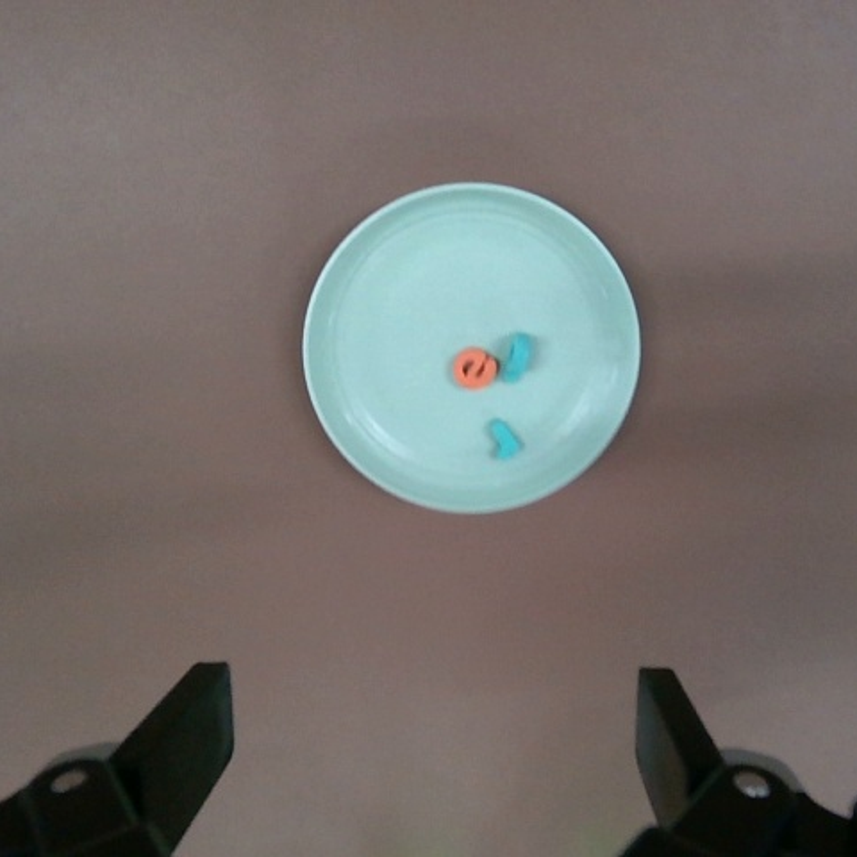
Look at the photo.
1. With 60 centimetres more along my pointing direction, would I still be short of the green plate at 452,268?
No
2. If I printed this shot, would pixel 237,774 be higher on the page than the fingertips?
No
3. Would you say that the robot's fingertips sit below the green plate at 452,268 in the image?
Yes
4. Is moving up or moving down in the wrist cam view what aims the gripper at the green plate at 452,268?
Up
